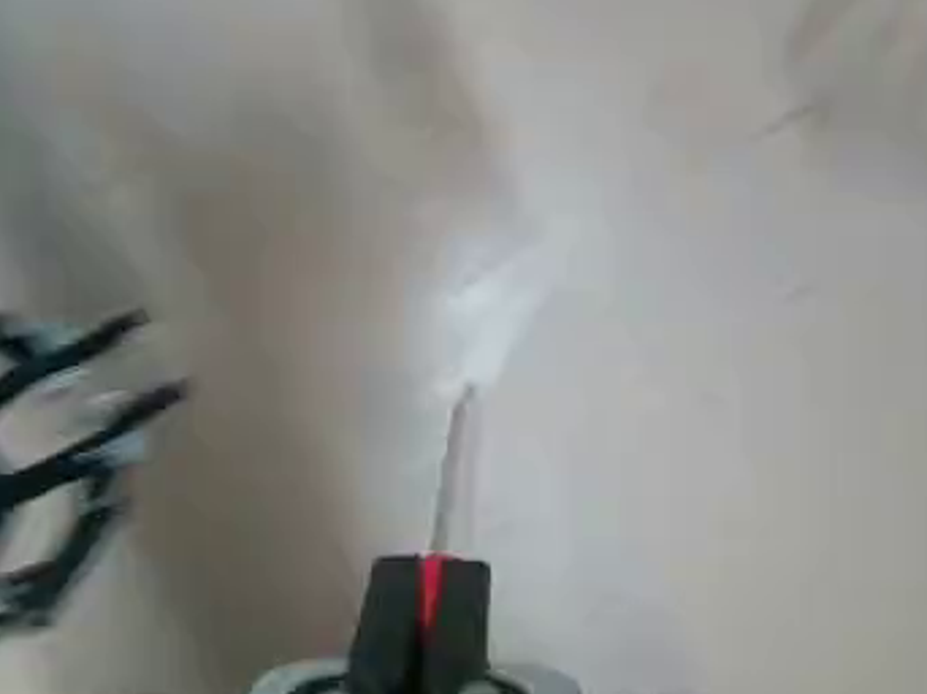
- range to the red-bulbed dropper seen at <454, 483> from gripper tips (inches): 15
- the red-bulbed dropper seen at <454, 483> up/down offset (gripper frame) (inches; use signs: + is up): -4
